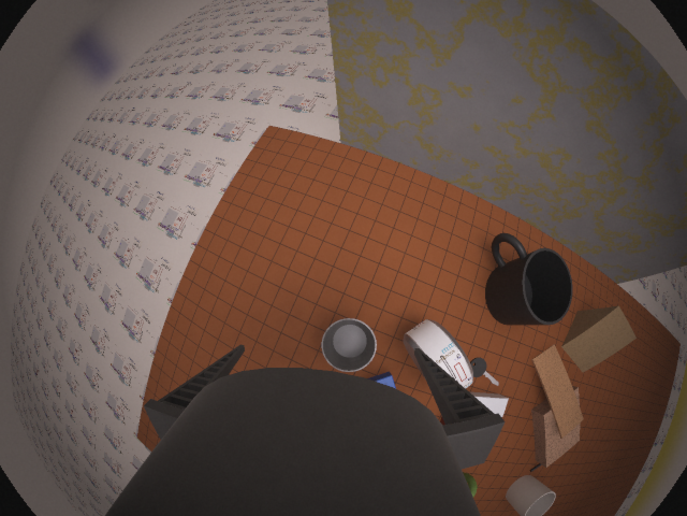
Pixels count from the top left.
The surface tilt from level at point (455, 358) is 7°.
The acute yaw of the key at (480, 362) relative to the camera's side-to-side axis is 26°.
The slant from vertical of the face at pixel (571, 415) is 68°.
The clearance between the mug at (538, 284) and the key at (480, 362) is 2.0 inches.
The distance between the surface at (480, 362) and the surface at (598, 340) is 8.1 inches.
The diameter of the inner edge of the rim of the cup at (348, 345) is 2.0 inches.
